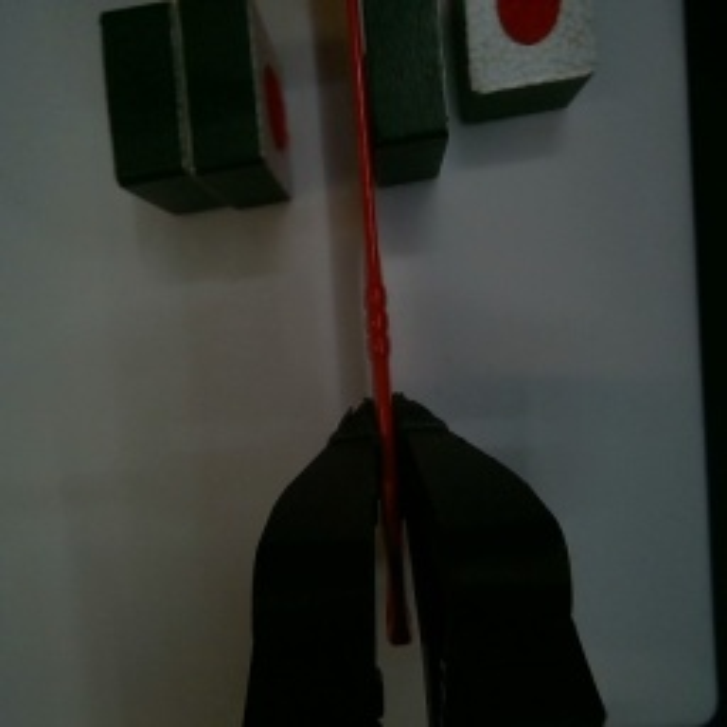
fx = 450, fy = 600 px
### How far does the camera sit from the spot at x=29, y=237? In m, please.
0.16 m

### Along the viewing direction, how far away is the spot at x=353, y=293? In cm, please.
16 cm

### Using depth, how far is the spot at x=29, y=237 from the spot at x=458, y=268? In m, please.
0.16 m

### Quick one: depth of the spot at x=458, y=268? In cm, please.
15 cm

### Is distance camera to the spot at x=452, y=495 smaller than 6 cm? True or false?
False

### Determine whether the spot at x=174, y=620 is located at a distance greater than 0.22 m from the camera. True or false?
False

